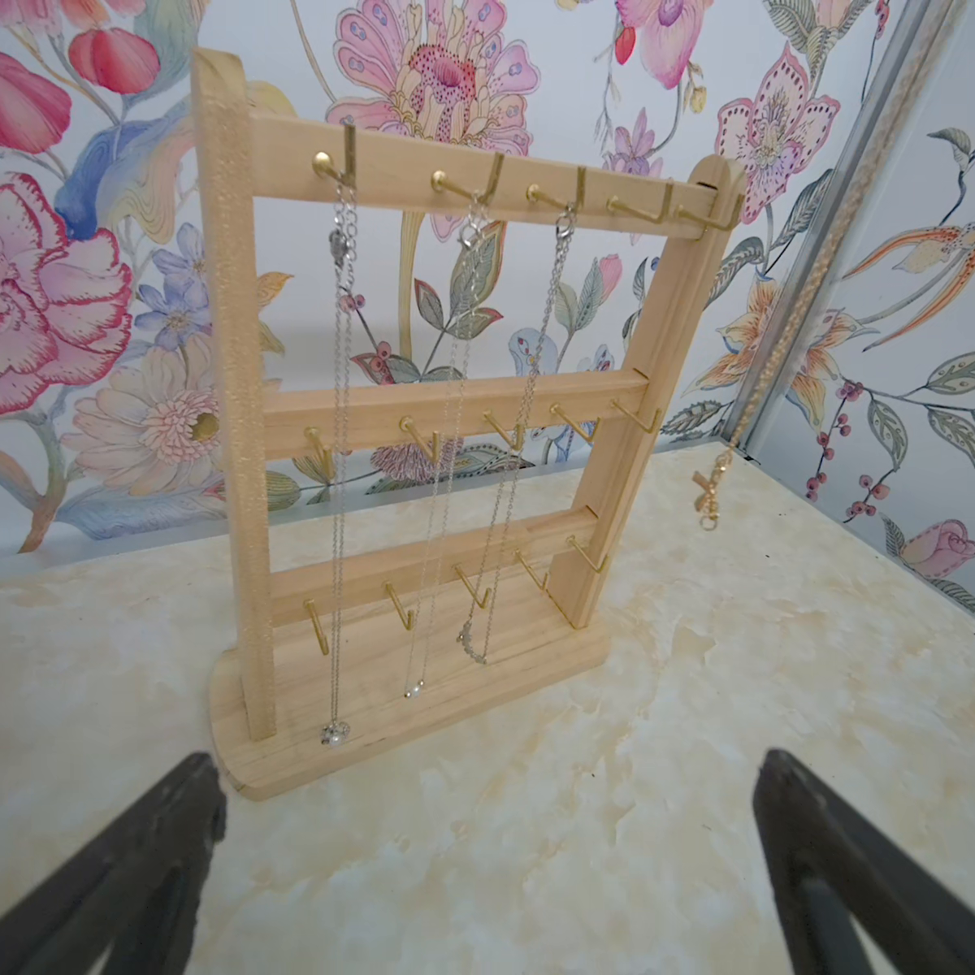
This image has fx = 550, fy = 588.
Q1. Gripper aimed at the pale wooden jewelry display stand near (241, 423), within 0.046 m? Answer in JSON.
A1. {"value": false}

